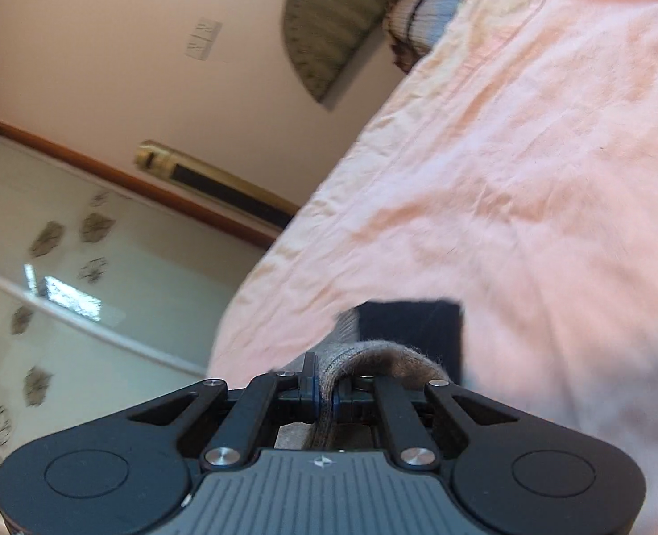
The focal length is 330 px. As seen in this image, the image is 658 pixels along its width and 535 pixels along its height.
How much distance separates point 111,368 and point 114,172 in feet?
3.184

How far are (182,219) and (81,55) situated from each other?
97.4 cm

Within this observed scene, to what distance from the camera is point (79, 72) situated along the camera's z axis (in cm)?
95.7

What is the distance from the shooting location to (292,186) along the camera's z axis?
1.411 metres

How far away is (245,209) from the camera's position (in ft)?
4.088

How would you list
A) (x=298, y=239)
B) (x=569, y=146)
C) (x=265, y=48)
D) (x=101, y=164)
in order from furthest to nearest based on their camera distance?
(x=101, y=164) → (x=265, y=48) → (x=298, y=239) → (x=569, y=146)

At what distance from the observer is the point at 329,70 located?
1046 mm

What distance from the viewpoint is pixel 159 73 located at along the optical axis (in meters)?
1.030

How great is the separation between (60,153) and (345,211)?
5.413ft

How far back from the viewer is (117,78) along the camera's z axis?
1.015m

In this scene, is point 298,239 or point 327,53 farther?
point 327,53

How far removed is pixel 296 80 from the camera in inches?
42.62

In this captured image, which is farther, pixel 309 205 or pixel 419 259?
pixel 309 205

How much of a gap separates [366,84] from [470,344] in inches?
45.71

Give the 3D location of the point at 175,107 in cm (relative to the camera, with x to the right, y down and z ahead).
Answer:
(-62.0, -66.1, 113.9)

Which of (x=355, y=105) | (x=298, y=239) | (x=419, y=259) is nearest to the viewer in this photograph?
(x=419, y=259)

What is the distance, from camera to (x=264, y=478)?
0.160 ft

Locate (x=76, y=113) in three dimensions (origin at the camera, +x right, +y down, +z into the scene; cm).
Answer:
(-116.7, -73.8, 109.0)

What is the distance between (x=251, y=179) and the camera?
1.394 m

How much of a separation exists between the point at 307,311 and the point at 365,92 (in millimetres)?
1011

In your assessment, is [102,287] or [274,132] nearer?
[102,287]

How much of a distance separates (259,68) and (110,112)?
0.712 m

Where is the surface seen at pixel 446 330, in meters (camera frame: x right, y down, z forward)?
(0.073, 0.038, 0.194)
